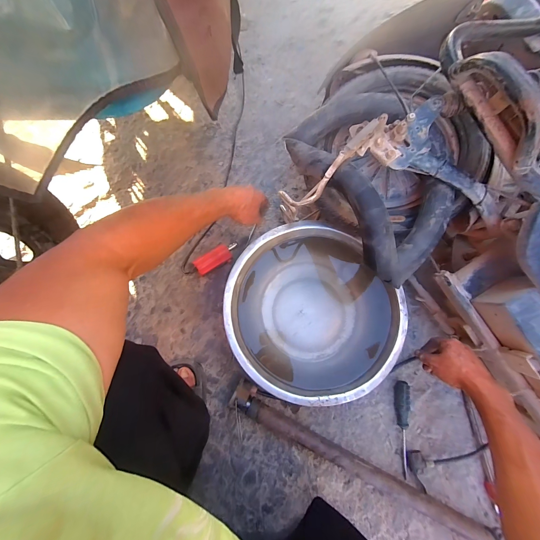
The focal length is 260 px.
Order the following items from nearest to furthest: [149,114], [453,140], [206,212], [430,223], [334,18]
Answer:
[206,212] → [430,223] → [453,140] → [149,114] → [334,18]

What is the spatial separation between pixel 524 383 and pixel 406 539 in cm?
38.8

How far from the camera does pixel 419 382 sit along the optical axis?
0.607 m

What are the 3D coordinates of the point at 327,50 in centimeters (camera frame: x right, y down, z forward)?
(19.0, -71.7, 84.5)

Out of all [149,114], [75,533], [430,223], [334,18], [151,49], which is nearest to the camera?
[75,533]

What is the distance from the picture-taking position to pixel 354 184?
0.425 meters

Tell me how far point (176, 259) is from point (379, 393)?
577 millimetres

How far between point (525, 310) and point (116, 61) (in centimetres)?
65.3

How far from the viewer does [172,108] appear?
0.768m

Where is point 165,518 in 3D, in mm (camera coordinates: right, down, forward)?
(-77, 183, 194)

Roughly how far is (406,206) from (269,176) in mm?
370

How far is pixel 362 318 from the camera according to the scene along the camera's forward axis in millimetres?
598

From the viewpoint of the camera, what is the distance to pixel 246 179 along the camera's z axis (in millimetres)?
719

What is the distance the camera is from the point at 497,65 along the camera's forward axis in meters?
0.349

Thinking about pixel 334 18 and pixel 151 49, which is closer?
pixel 151 49

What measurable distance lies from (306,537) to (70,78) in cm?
78.8

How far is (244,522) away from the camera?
20.73 inches

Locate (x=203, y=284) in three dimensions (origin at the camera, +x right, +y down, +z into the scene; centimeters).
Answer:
(-16.4, 3.6, 64.4)

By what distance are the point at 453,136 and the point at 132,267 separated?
0.602m

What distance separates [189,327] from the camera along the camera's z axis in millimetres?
618

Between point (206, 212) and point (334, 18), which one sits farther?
point (334, 18)

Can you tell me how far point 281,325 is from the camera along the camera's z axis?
602 mm

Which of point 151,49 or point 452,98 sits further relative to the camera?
point 452,98
